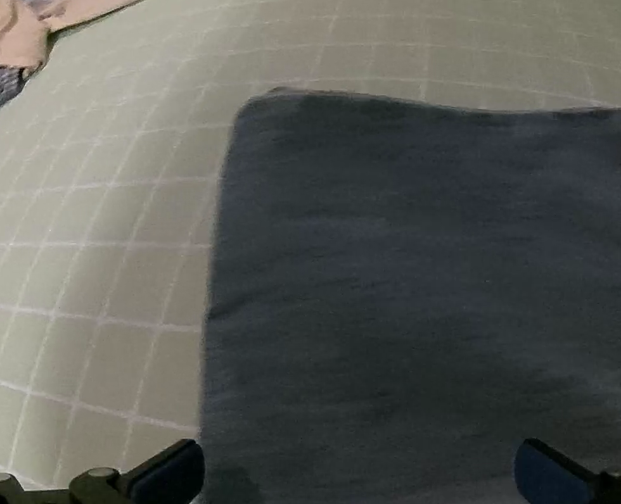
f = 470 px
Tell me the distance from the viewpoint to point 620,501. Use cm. 6.8 cm, roughly.
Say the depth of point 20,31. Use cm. Point 20,31 sits about 46.4 cm away.
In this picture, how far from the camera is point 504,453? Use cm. Point 504,453 sits about 15.7 cm away.
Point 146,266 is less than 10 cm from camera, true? no
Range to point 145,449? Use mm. The camera is 190 mm from point 145,449.
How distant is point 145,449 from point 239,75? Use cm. 25.8 cm or so.
